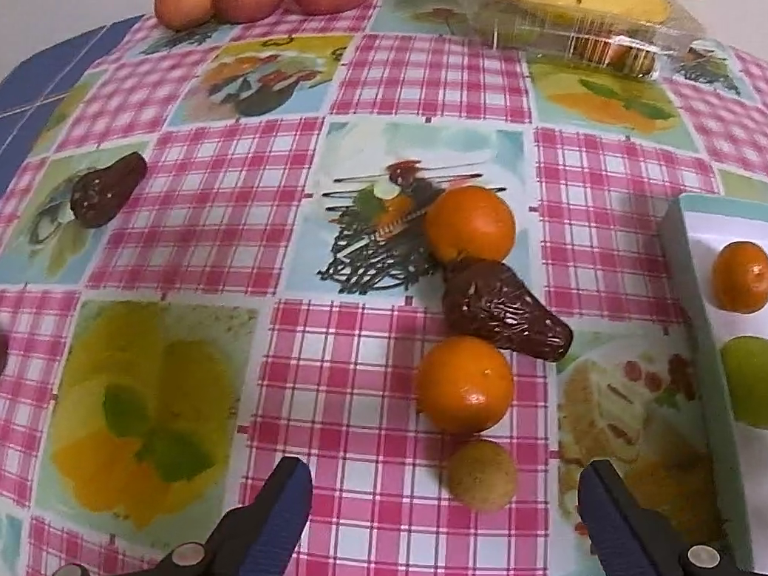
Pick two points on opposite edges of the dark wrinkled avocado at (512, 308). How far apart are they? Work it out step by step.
Physical span ≈ 5.3 cm
Edge pixels: (445, 287), (568, 326)
Span in pixels = √((568 − 445)² + (326 − 287)²) = 129 px
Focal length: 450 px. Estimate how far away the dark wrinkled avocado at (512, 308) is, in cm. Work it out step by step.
Depth = focal length × physical span ÷ span in pixels = 450 × 5.3 ÷ 129 = 18.5 cm
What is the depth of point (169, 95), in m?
0.26
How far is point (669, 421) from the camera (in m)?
0.18
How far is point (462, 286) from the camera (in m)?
0.17
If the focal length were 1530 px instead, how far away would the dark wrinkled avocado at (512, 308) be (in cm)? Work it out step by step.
Depth = focal length × physical span ÷ span in pixels = 1530 × 5.3 ÷ 129 = 62.9 cm
